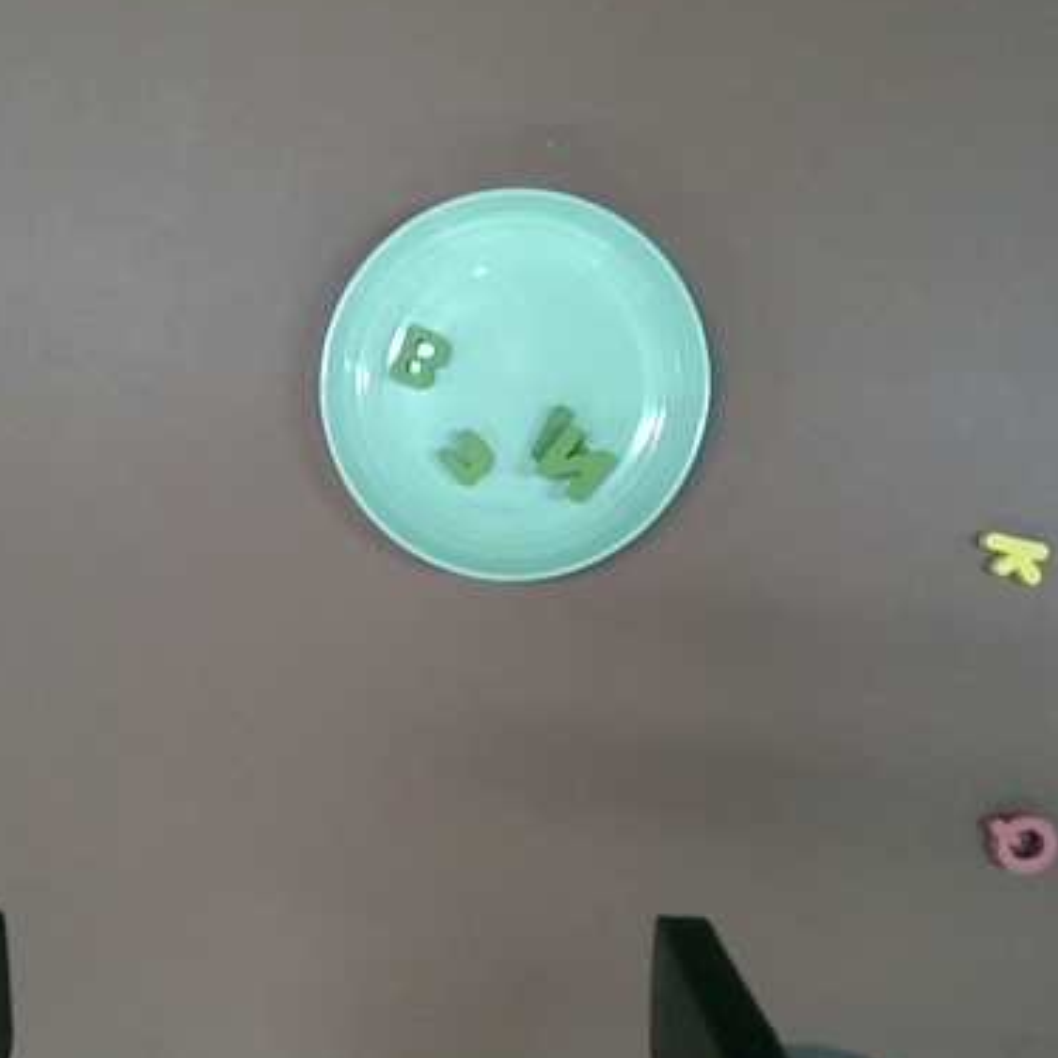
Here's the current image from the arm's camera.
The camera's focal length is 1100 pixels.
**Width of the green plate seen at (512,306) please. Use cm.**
About 19.7 cm

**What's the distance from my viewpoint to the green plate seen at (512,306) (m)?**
About 0.575 m

